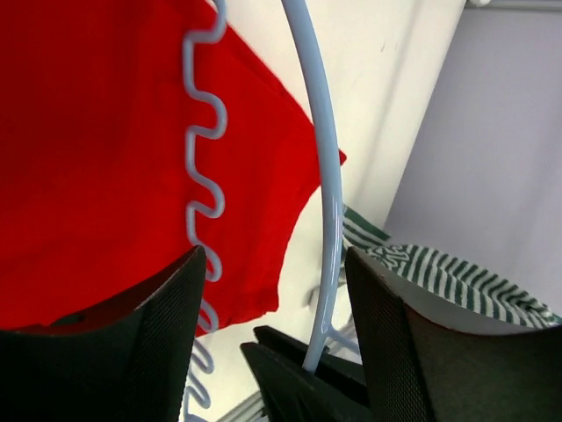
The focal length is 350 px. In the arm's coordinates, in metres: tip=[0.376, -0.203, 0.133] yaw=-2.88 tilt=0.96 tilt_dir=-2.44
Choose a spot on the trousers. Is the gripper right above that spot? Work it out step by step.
Trousers: pixel (105, 176)
Where the gripper would land: (143, 193)
Error right in the image ~ -0.018 m
Error up in the image ~ 0.017 m
Image right, in the arm's axes = (cos(yaw), sin(yaw)) = (cos(-2.88), sin(-2.88)) = (-0.966, -0.259)
Image up, in the arm's axes = (-sin(yaw), cos(yaw)) = (0.259, -0.966)
Move = error right * image right + error up * image up = -0.018 * (-0.966, -0.259) + 0.017 * (0.259, -0.966) = (0.022, -0.012) m
Target = tip + move = (0.376, -0.203) + (0.022, -0.012) = (0.398, -0.215) m
Length of the move = sqrt(0.022**2 + (-0.012)**2) = 0.025 m
Lined up (within 0.02 m)? 0.025 >= 0.02, so no
